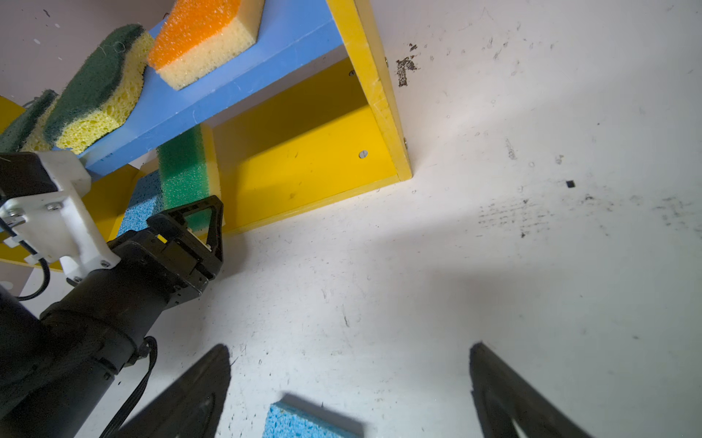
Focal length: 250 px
Operator: If the camera had to dodge the orange sponge @ (210,29), which way should it dodge, left or right?
Robot: right
Operator: Which sideways direction, right or left, would bring the gripper nearer to the blue sponge @ (289,422) as the camera sees it?
Robot: left
Operator: If a waterline drawn on the image rose steadily from its bottom edge, which of the blue sponge @ (289,422) or the orange sponge @ (210,29) would it reach last?
Robot: the orange sponge
